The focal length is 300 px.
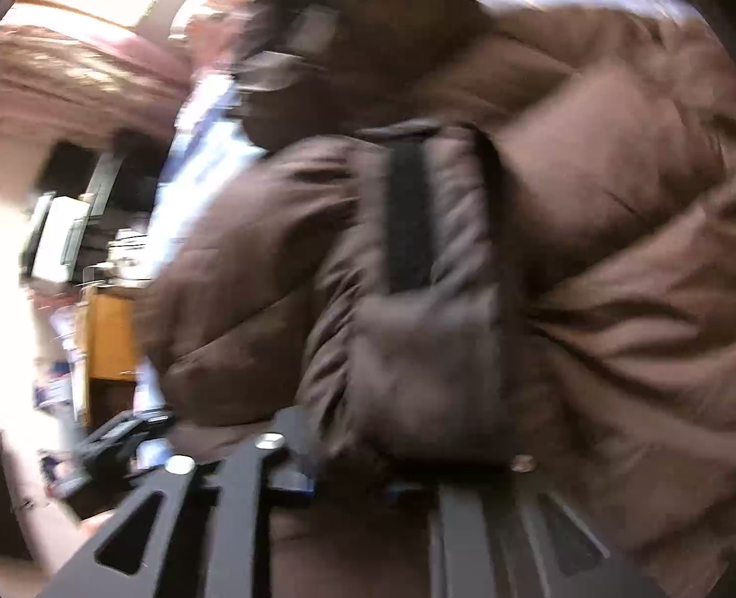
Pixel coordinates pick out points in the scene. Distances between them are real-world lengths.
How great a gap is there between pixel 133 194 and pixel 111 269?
1.815ft

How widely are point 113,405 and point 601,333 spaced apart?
4.845 ft

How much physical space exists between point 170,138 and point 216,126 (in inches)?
42.83

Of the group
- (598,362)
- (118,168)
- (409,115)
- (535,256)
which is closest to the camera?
(598,362)

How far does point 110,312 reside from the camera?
34.68 inches

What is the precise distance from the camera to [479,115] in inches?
5.25

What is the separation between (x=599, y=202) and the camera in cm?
10.0

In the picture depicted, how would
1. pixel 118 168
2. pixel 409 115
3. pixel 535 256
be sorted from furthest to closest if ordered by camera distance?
1. pixel 118 168
2. pixel 409 115
3. pixel 535 256

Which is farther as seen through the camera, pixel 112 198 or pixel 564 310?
pixel 112 198

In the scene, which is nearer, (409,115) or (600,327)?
(600,327)

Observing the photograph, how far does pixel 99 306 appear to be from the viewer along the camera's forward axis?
2.762 ft

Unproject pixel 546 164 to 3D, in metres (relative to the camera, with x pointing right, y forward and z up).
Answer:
(0.084, 0.114, 0.063)

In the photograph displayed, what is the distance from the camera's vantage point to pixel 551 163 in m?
0.113

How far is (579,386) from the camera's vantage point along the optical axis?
10.1 centimetres

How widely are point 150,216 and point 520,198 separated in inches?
76.30

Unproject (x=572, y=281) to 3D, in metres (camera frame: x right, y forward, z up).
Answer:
(0.088, 0.109, 0.008)

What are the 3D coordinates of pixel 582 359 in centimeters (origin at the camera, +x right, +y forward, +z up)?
(9.2, 10.4, -2.5)

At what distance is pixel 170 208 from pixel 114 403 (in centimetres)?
101.3

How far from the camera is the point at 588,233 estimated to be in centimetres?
10.4

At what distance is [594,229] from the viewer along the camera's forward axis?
0.335 ft

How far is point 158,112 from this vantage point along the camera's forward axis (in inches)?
36.39

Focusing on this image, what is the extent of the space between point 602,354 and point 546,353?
0.087 ft
